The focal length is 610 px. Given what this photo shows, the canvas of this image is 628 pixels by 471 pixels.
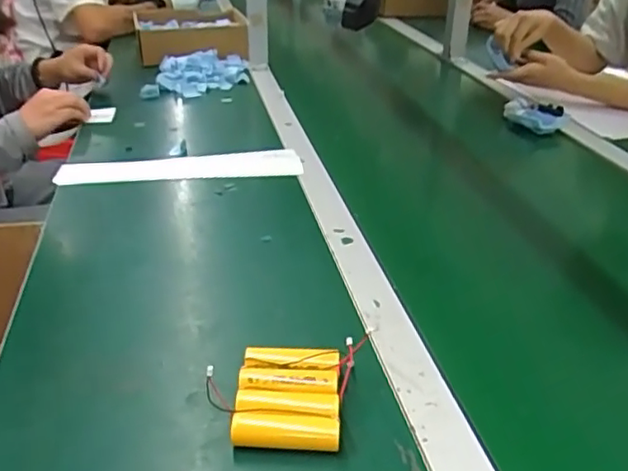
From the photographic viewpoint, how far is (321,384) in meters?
0.435

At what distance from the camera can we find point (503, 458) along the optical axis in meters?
1.357

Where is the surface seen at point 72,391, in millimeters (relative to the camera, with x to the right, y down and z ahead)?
(-186, 120, 467)

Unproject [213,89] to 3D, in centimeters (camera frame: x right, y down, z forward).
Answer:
(-18.8, -27.3, 114.4)

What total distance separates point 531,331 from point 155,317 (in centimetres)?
103.7

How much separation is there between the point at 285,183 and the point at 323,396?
0.414 meters

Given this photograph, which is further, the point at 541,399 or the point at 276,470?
the point at 541,399

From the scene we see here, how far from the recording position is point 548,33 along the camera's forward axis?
109.6 cm

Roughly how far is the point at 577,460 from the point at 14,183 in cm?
124.3

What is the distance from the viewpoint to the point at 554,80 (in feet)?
3.572

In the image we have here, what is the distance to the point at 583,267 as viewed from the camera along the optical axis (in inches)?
49.71

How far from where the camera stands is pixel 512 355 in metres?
1.376

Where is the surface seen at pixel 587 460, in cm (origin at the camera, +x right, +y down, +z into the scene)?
(57.1, 47.0, 125.9)

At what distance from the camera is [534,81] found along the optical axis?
1.089 meters

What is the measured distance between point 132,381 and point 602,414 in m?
1.115

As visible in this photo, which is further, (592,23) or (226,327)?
(592,23)

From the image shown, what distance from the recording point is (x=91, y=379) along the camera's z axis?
47.6 cm

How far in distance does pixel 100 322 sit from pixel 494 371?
108.0 centimetres

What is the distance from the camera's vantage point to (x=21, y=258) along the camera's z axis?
0.890 meters

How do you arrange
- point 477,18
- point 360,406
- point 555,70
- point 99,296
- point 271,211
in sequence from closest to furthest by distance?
point 360,406 → point 99,296 → point 271,211 → point 555,70 → point 477,18

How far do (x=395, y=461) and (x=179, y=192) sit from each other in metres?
0.463

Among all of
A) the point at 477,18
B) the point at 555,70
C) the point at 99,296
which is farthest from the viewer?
the point at 477,18

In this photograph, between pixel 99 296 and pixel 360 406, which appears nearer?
pixel 360 406
